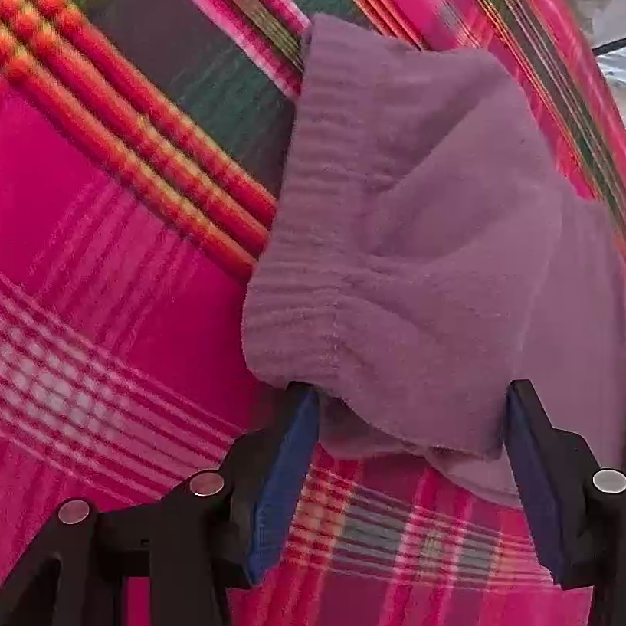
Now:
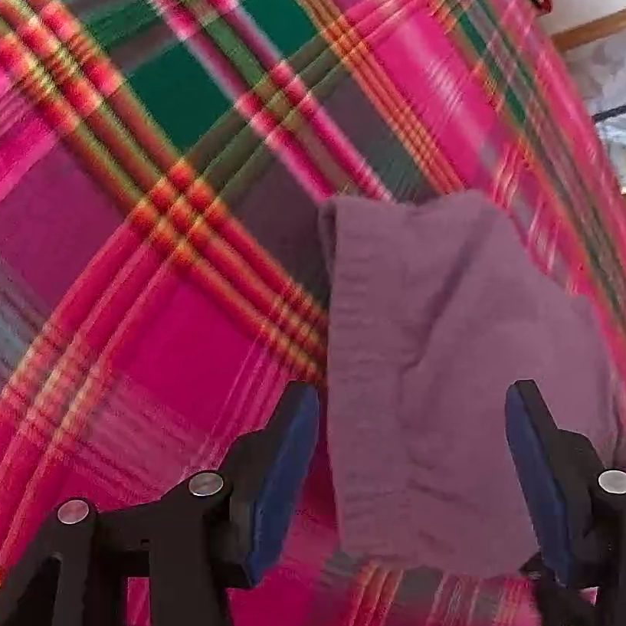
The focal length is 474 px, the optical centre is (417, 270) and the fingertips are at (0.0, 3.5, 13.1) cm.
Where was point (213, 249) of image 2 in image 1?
[60, 59]
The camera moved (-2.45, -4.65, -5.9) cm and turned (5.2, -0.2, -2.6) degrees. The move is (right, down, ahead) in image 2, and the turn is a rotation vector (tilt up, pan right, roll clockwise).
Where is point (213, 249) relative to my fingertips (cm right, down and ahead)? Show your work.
Match in image 1: (60, 59)
Lens distortion: too large to triangulate
Depth ≈ 15.5 cm
Right of the camera ≈ -7.1 cm
Down from the camera ≈ -0.7 cm
Offset = (right, down, depth) - fingertips = (-7.1, -0.7, 15.5) - (0.0, 3.5, 13.1) = (-7.1, -4.2, 2.4) cm
Between the fingers? no
